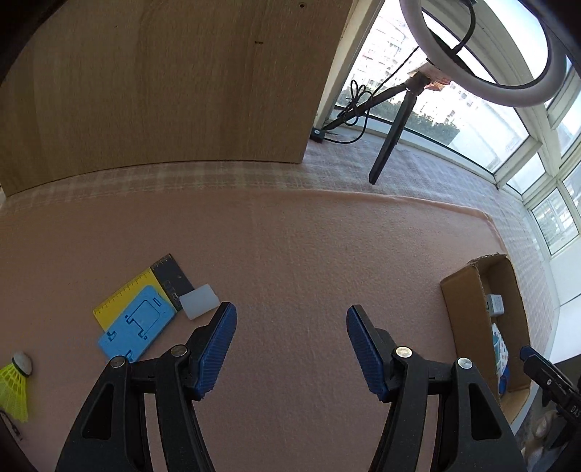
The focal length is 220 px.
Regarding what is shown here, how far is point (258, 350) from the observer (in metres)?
0.169

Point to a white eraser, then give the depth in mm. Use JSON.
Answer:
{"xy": [199, 306], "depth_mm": 164}

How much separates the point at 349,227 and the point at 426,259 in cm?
12.7

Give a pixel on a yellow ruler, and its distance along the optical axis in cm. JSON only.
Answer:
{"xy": [121, 296], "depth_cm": 15.2}

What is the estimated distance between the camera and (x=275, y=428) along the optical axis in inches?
5.44

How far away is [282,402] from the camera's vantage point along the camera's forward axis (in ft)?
0.497

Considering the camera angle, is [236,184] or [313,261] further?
[236,184]

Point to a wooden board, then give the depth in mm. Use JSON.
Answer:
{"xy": [163, 84], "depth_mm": 157}

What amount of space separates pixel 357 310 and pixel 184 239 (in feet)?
0.555

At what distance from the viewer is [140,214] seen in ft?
0.639

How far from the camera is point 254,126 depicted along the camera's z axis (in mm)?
231

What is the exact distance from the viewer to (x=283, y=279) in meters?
0.205

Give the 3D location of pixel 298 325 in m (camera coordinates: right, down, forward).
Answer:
(0.006, 0.068, 0.188)

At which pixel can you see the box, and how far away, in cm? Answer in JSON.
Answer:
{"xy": [468, 309], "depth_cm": 20.4}

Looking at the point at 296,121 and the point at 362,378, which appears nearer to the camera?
the point at 362,378

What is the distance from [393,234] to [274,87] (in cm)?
23.2

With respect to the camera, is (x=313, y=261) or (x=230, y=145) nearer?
(x=313, y=261)

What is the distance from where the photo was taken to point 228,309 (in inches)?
4.20

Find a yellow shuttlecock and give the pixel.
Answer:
[12, 385]

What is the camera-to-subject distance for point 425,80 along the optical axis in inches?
8.62

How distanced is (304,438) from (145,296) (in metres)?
0.180

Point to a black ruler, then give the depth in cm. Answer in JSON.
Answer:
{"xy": [172, 281], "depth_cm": 17.3}

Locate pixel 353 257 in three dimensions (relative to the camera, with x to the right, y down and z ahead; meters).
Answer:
(0.067, 0.011, 0.237)
